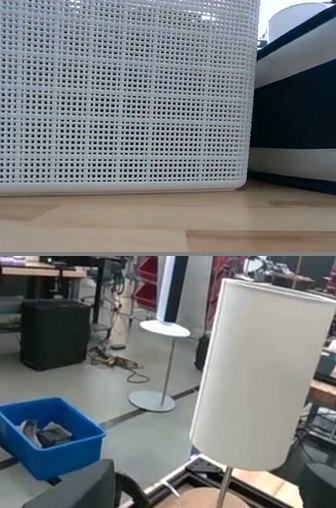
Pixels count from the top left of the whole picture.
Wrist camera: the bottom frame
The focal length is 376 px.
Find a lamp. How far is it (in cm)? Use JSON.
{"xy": [259, 377], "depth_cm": 47.9}
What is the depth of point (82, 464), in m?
2.167
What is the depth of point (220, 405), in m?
0.513
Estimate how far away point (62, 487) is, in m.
0.084
